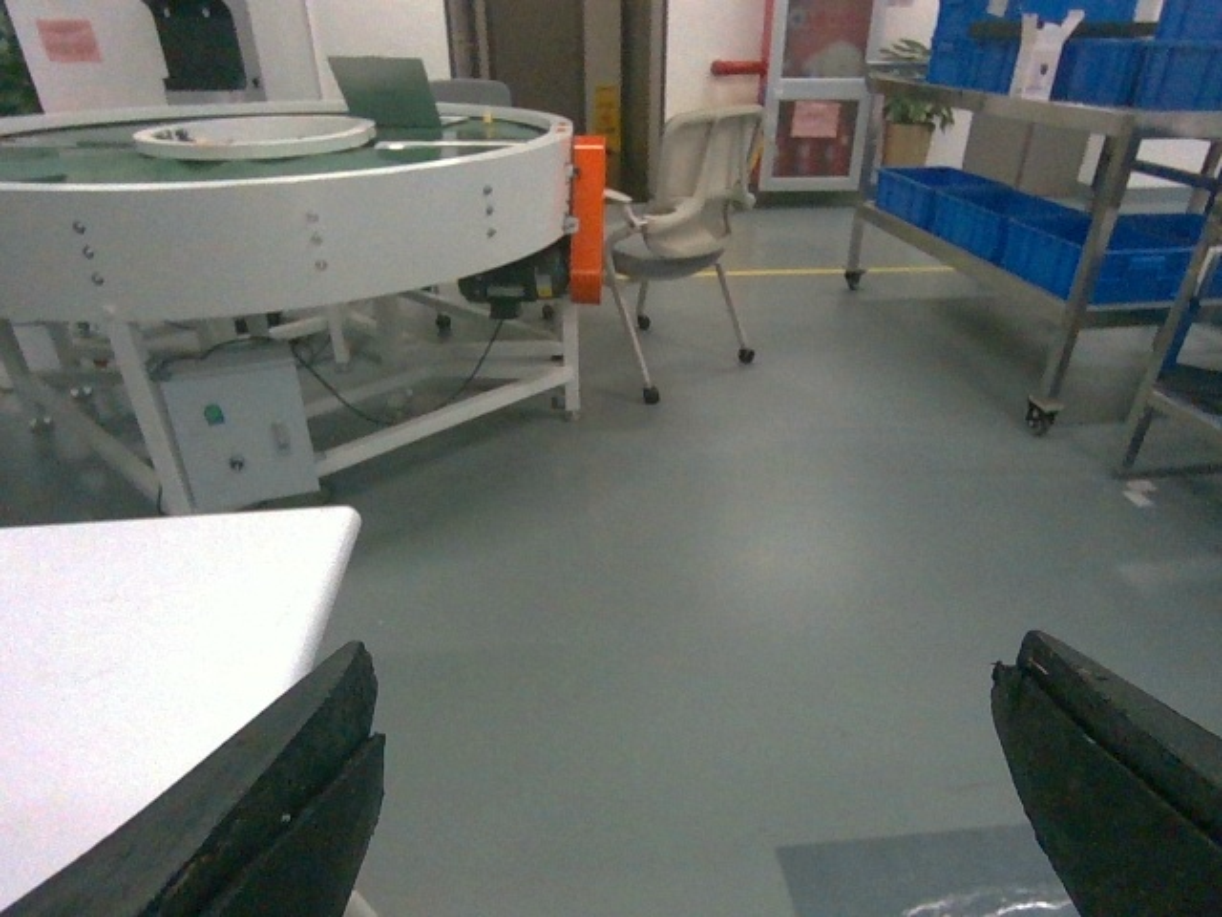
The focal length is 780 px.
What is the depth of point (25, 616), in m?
0.493
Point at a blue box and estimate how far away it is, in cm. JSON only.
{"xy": [1096, 75], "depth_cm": 236.1}
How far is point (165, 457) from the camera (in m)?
1.555
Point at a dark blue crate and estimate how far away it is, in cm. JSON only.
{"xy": [1180, 71], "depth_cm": 211.0}
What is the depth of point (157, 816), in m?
0.069
